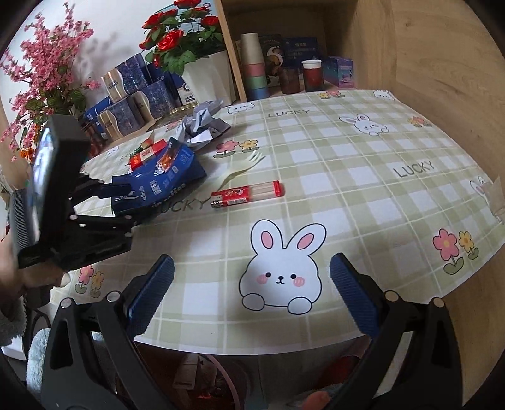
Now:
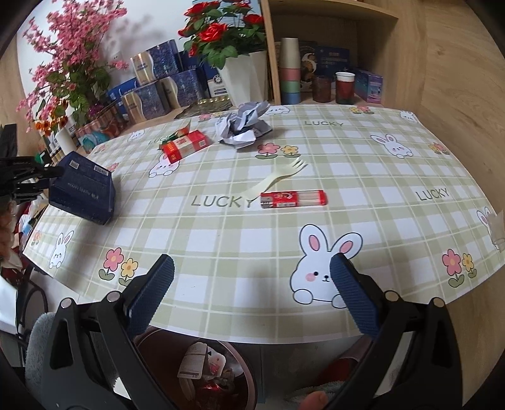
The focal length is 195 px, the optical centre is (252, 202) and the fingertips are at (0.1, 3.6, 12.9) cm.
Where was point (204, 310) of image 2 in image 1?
[156, 317]
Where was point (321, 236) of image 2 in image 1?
[275, 231]
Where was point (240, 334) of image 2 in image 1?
[190, 343]
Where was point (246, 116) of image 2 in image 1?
[200, 116]
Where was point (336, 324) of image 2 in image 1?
[295, 333]
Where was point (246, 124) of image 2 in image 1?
[200, 125]
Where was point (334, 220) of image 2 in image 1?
[292, 212]
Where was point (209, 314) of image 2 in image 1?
[160, 322]
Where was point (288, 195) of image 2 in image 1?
[239, 190]
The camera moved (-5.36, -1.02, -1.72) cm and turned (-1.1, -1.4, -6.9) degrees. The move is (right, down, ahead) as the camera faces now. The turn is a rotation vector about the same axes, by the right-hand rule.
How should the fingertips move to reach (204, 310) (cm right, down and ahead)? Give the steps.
Same point in image 1: (156, 317)
Lens distortion: too large to triangulate
Estimated depth ≈ 16.7 cm
Right of the camera ≈ -4.8 cm
Down from the camera ≈ 10.7 cm
From the fingertips = (right, down, depth) − fingertips = (-4.8, 10.7, 16.7) − (0.1, 3.6, 12.9) = (-4.9, 7.1, 3.8) cm
Between the fingers? no
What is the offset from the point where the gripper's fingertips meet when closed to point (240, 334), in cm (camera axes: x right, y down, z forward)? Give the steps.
Same point in image 1: (190, 343)
Lens distortion: too large to triangulate
Estimated depth ≈ 14.7 cm
Right of the camera ≈ -1.1 cm
Down from the camera ≈ 12.1 cm
From the fingertips = (right, down, depth) − fingertips = (-1.1, 12.1, 14.7) − (0.1, 3.6, 12.9) = (-1.2, 8.5, 1.8) cm
Between the fingers? no
